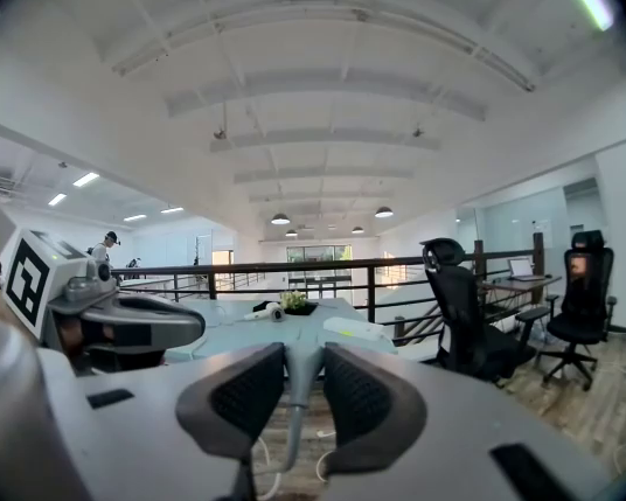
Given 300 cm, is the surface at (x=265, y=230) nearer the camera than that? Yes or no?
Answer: No
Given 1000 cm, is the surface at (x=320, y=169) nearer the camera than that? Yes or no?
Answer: Yes
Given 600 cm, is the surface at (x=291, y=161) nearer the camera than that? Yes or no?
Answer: Yes
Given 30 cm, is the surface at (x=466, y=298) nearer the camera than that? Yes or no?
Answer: No
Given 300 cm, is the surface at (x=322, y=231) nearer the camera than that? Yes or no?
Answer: No
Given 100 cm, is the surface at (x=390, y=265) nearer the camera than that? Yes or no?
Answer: No
